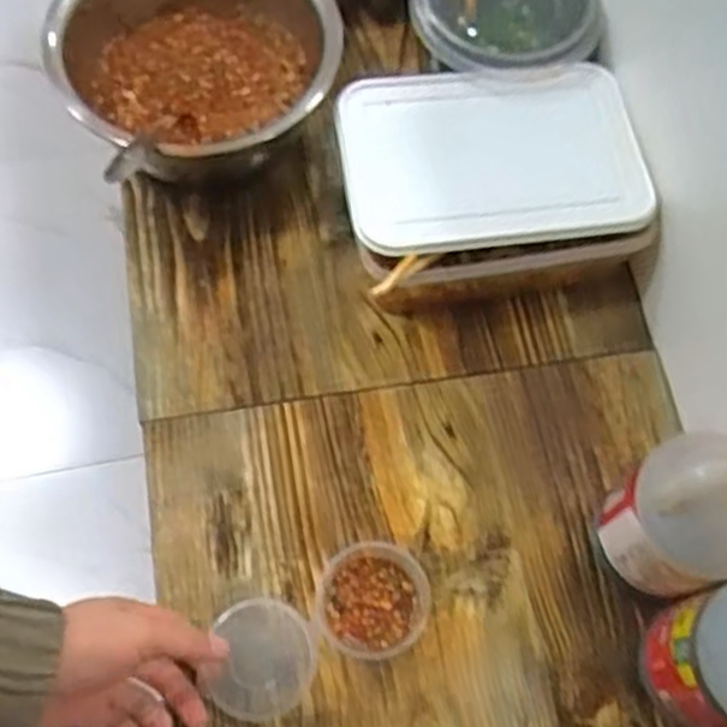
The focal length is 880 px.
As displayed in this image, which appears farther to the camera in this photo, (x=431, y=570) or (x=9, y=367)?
(x=9, y=367)

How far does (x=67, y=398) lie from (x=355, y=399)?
39.85 inches

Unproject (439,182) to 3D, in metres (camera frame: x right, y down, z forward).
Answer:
(0.056, -0.134, 0.650)

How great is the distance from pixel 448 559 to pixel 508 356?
16.6cm

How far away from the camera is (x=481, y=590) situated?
0.612 meters

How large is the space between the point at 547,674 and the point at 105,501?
3.237ft

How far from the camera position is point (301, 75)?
749 mm

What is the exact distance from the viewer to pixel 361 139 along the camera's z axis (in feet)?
2.155

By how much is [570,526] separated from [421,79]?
36.1cm

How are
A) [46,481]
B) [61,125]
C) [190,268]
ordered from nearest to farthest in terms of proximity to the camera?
[190,268]
[46,481]
[61,125]

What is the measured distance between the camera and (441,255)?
62.7cm

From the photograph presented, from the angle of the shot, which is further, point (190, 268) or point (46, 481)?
point (46, 481)

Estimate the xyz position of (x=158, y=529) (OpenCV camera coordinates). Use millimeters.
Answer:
(-147, 119, 628)

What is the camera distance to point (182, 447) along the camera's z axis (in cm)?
65.6

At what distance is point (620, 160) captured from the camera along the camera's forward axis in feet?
2.124

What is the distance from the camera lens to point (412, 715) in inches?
22.68

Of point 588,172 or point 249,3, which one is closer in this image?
point 588,172

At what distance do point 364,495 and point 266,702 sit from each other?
158 millimetres

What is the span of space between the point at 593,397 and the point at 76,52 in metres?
0.492

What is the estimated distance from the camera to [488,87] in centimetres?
68.3

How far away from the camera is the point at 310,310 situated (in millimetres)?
694

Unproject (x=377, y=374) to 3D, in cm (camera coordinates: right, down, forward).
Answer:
(1.1, 0.8, 67.7)

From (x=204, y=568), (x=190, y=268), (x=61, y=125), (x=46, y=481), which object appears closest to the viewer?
(x=204, y=568)
